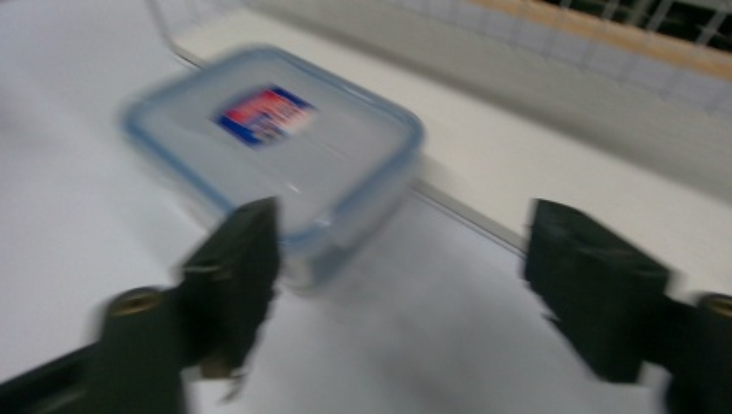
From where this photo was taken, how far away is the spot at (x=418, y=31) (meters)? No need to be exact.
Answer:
0.30 meters from the camera.
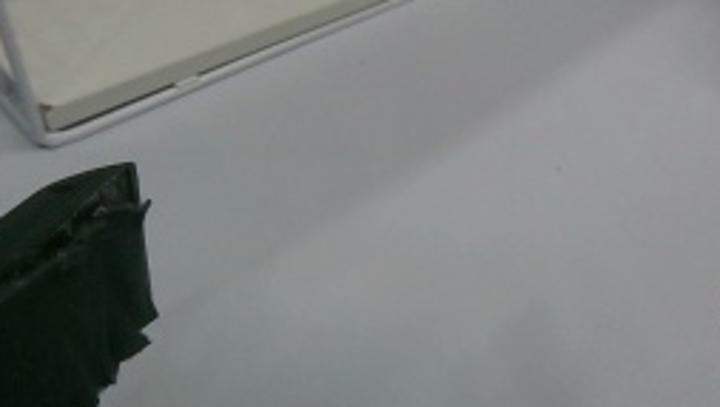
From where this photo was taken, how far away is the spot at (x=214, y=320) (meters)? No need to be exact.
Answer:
0.17 meters from the camera.
